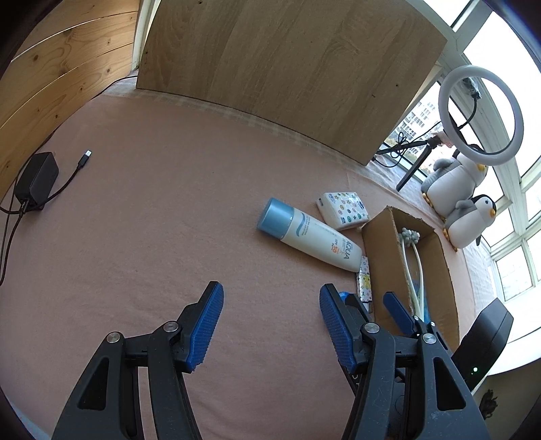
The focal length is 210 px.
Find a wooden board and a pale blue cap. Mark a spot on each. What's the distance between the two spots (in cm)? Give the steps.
Wooden board: at (335, 72), depth ≈ 32.0 cm
Pale blue cap: at (277, 216), depth ≈ 24.3 cm
Gap in the image plane ≈ 32.5 cm
Depth gap = 32.0 - 24.3 = 7.7 cm
Total distance = sqrt(gap in the image plane^2 + depth gap^2) = sqrt(32.5^2 + 7.7^2) = 33.4 cm
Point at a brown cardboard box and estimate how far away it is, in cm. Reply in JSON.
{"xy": [380, 233], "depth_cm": 28.9}
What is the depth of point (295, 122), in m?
0.410
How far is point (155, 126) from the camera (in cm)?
28.2
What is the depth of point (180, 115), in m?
0.315
